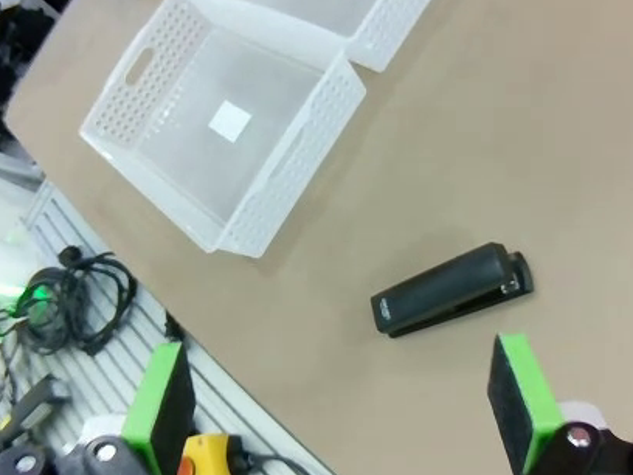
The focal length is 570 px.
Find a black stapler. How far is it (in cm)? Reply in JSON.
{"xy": [450, 289], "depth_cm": 38.4}
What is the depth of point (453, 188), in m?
0.460
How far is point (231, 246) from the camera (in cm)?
48.2
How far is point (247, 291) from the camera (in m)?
0.525
